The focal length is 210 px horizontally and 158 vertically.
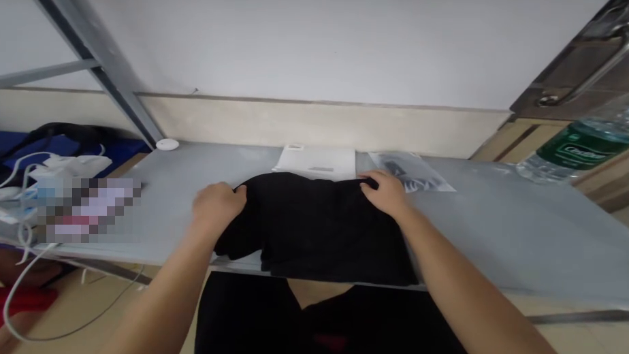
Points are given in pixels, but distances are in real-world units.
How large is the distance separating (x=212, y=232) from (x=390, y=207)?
0.31 m

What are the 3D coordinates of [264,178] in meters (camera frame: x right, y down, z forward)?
(-0.118, 0.003, 0.501)

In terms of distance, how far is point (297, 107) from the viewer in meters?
0.54

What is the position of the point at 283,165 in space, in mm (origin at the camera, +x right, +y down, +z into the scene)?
(-78, -41, 540)

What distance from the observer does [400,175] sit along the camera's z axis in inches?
19.54

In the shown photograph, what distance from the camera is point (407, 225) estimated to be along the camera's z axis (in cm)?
39.3

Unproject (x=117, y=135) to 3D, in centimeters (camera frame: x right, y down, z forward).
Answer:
(-56.4, -15.5, 57.1)

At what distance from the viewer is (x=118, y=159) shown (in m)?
0.57

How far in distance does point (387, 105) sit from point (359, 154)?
0.619ft

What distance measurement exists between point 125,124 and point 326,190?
594 millimetres

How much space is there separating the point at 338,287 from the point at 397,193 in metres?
0.40

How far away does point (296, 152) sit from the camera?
590 millimetres

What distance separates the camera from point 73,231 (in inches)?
16.94

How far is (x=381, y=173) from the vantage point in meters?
0.45

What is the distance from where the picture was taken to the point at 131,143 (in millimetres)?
633

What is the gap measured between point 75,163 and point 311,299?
74.4 centimetres

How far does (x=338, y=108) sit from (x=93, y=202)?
62.0cm

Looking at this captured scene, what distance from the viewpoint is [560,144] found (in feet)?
1.64
